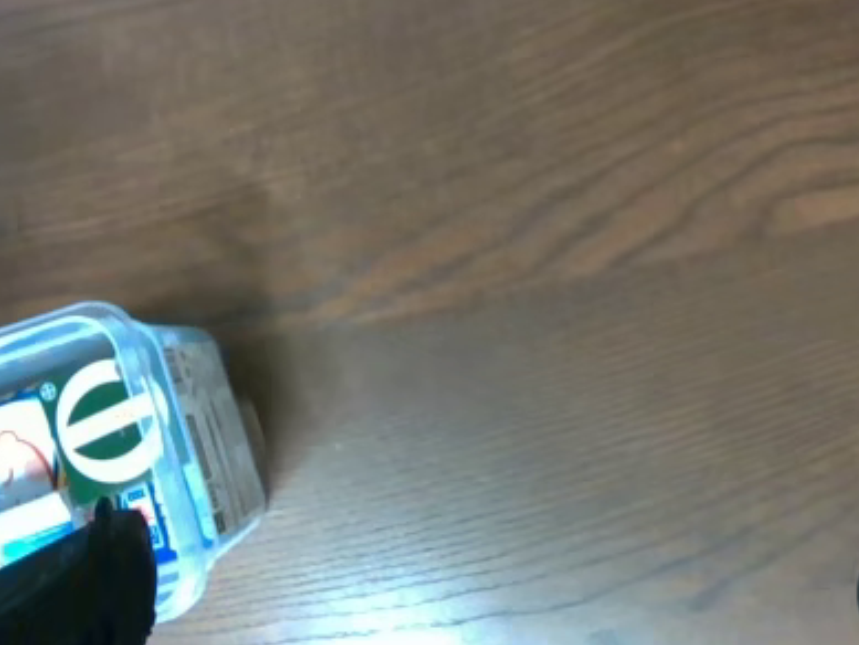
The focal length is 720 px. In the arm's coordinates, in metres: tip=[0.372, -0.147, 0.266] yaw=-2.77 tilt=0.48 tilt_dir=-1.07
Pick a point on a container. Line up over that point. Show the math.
Container: at (175, 471)
Spot straight below the gripper: (545, 402)
Gap right in the picture ≈ -0.153 m
Gap up in the picture ≈ -0.023 m
Picture right, in the arm's axes = (cos(yaw), sin(yaw)) = (cos(-2.77), sin(-2.77)) = (-0.932, -0.363)
Picture up, in the arm's axes = (-sin(yaw), cos(yaw)) = (0.363, -0.932)
Move = gap right * picture right + gap up * picture up = -0.153 * (-0.932, -0.363) + (-0.023) * (0.363, -0.932) = (0.134, 0.077) m
New position = tip + move = (0.372, -0.147) + (0.134, 0.077) = (0.506, -0.070) m
Length of the move = sqrt(0.134^2 + 0.077^2) = 0.155 m
Lined up already (within 0.02 m)? 0.155 >= 0.02, so no
